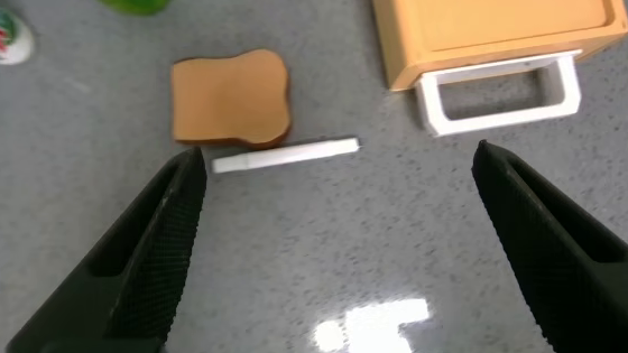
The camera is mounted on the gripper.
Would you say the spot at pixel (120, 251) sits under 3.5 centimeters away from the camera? No
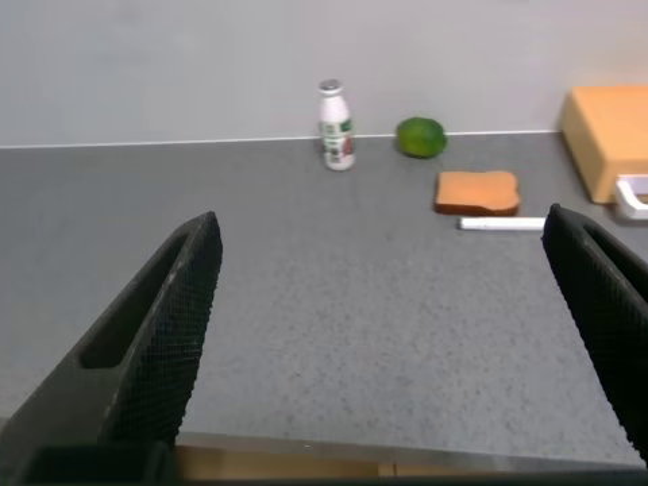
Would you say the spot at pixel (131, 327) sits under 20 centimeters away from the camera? Yes
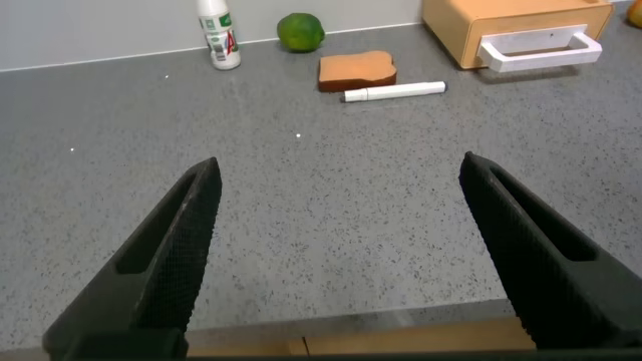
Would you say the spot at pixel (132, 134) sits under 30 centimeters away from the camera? No
